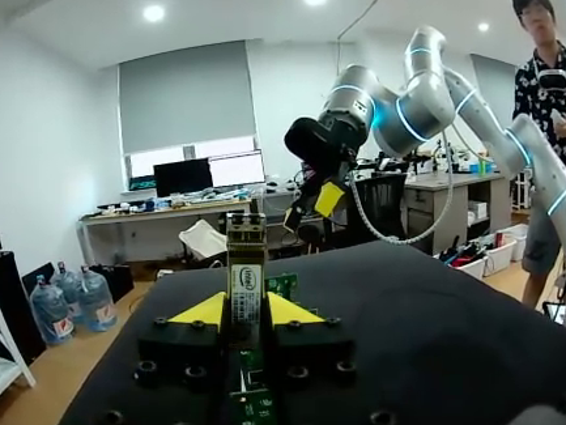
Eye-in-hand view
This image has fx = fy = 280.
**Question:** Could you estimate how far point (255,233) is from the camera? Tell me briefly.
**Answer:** Around 0.11m.

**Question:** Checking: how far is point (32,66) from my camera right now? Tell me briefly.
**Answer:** Depth: 1.39m.

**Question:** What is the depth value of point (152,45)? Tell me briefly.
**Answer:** 2.41m from the camera.

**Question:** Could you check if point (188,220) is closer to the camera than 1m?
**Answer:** No.

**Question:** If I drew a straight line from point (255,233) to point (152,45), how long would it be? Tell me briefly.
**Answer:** roughly 3.28m

